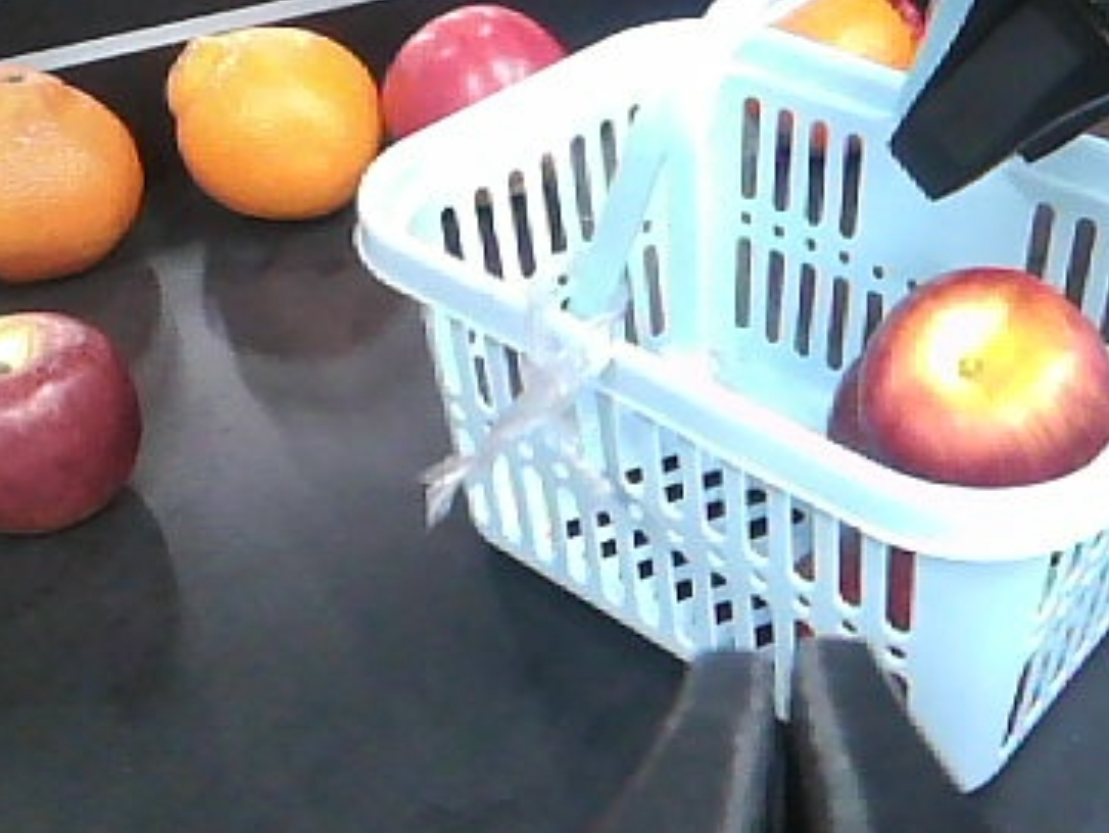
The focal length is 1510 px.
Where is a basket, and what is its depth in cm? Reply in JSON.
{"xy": [605, 246], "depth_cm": 41.5}
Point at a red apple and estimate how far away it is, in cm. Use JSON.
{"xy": [991, 387], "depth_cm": 46.9}
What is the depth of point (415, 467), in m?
0.615
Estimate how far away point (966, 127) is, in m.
0.398
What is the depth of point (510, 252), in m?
0.556
